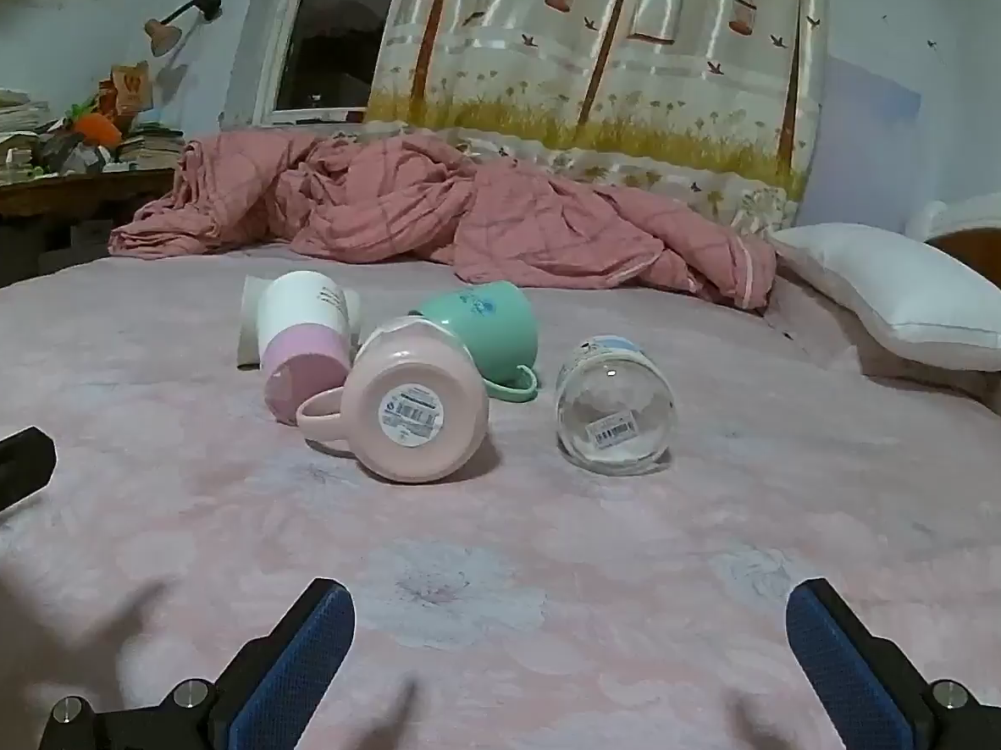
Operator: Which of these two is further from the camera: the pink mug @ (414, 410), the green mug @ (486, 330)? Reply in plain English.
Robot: Of the pink mug @ (414, 410) and the green mug @ (486, 330), the one farther from the camera is the green mug.
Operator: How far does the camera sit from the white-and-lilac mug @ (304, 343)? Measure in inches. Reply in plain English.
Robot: The z-distance from the camera to the white-and-lilac mug @ (304, 343) is 11.9 in.
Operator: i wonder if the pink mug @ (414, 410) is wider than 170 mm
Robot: nope
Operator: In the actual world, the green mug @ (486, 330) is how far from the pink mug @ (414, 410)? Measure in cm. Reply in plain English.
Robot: The green mug @ (486, 330) and the pink mug @ (414, 410) are 15.7 cm apart.
